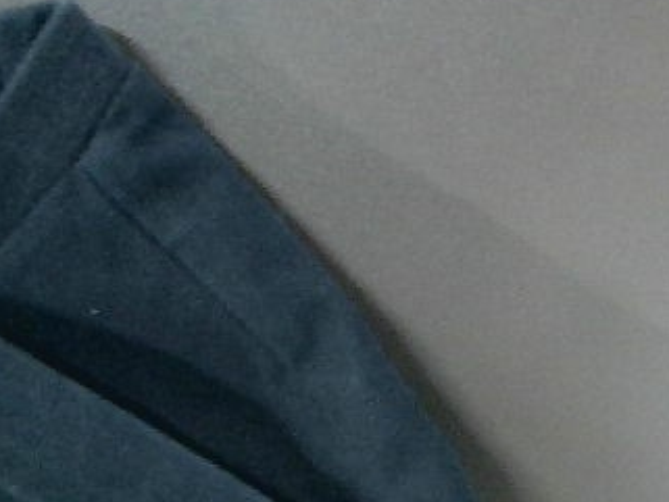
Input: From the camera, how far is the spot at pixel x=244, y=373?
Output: 185 mm from the camera.
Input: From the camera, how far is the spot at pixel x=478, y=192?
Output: 178 mm from the camera.
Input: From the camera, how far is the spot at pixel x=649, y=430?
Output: 181 mm from the camera.
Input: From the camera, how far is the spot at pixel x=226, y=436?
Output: 186 mm from the camera.
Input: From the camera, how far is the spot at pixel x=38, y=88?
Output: 183 mm from the camera.
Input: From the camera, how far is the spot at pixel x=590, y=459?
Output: 183 mm from the camera.
